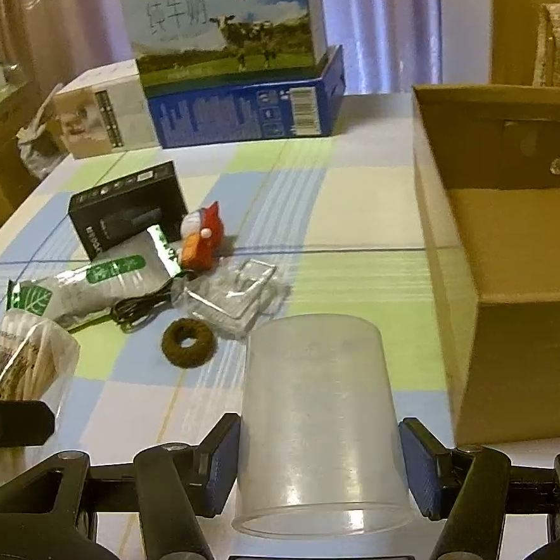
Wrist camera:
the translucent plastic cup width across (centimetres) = 4
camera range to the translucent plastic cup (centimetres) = 12
